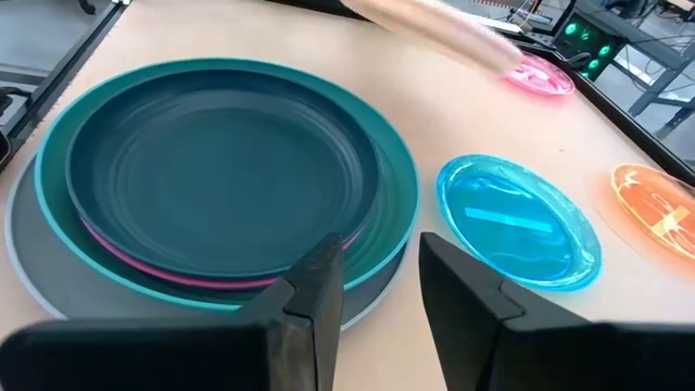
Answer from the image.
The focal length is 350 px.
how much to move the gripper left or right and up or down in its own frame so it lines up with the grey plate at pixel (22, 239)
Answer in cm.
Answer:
The gripper should go 19.1 cm to the left and 3.4 cm down.
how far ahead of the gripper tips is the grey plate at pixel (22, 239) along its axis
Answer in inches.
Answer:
About 3.0 in, forward only.
